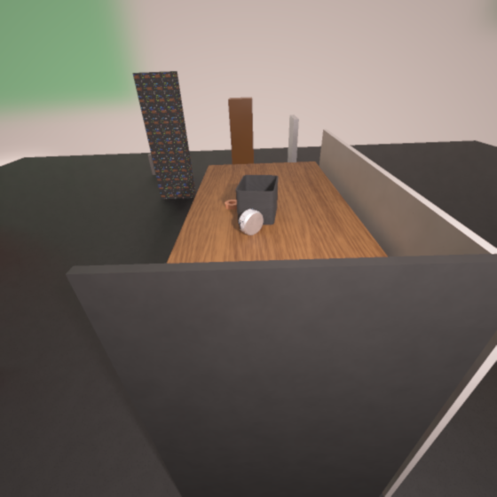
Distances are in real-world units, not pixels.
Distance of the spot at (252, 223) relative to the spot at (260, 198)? 10.0 centimetres
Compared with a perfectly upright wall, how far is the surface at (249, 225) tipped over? 0 degrees
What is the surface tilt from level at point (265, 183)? 90 degrees
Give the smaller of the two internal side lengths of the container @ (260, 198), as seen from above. 13.0 centimetres
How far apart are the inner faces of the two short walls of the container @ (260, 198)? 17.0 centimetres
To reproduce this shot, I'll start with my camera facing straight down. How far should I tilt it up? 57 degrees
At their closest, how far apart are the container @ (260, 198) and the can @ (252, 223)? 2.4 centimetres
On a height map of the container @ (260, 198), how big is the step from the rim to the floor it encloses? 12.4 centimetres
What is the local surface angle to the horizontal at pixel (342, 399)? 90 degrees
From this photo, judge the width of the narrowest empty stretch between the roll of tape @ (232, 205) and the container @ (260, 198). 2.0 centimetres
